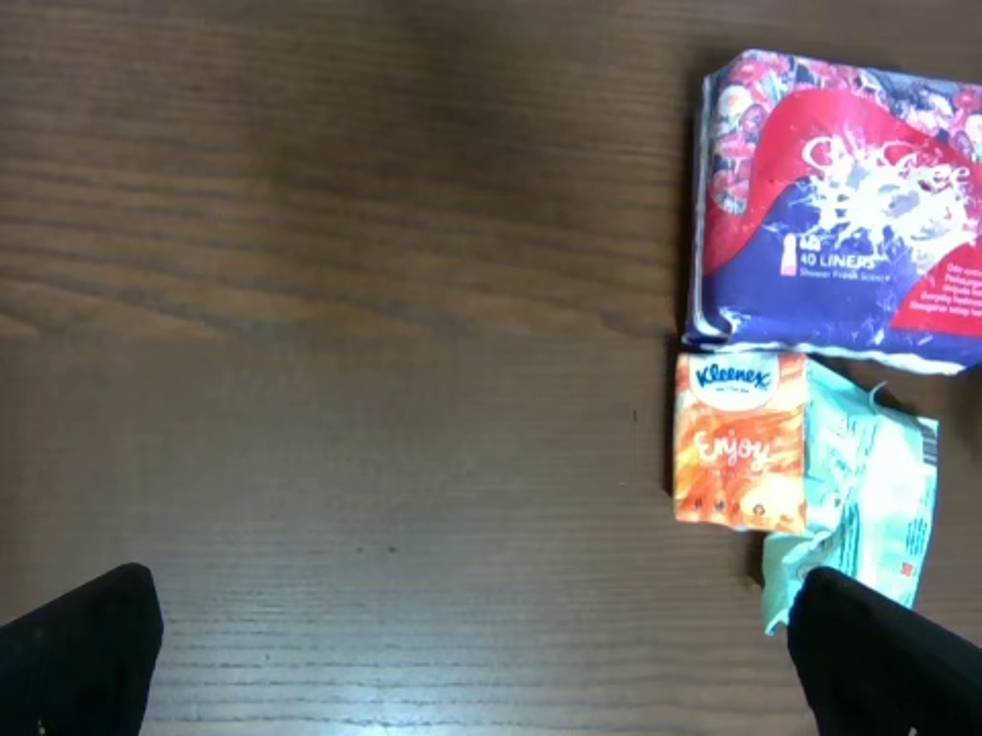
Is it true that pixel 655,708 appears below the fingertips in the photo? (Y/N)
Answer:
Y
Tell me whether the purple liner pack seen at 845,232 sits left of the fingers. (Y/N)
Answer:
N
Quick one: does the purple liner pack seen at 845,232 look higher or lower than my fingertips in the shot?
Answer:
higher
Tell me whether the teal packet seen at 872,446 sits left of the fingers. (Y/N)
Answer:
N
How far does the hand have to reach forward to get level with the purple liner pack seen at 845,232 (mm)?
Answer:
191
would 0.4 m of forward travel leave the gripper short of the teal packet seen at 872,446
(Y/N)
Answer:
N
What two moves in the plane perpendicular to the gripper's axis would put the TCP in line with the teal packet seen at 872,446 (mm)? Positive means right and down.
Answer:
174, 83
